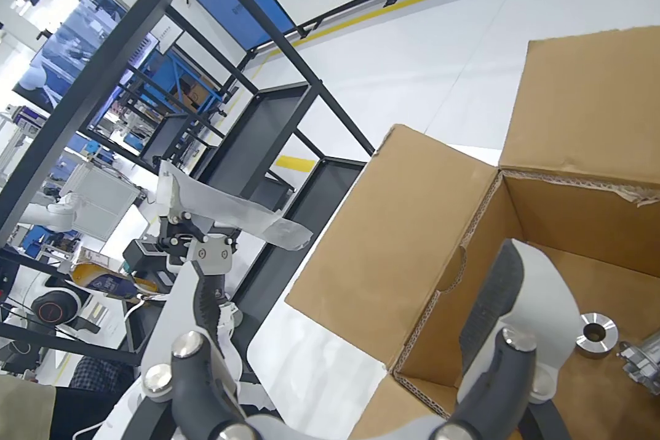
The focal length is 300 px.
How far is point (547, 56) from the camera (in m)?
0.26
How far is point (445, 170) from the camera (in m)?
0.31
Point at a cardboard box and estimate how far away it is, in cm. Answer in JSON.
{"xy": [629, 171], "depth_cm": 21.2}
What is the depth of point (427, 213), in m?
0.31
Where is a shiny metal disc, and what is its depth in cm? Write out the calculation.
Location: (599, 336)
Edge pixels: (593, 357), (602, 314)
Span in pixels = √((602 - 593)² + (357 - 314)²) = 44 px
Physical span ≈ 4.3 cm
Distance from the camera = focal length · physical span / span in pixels = 300 · 4.3 / 44 = 29.3 cm
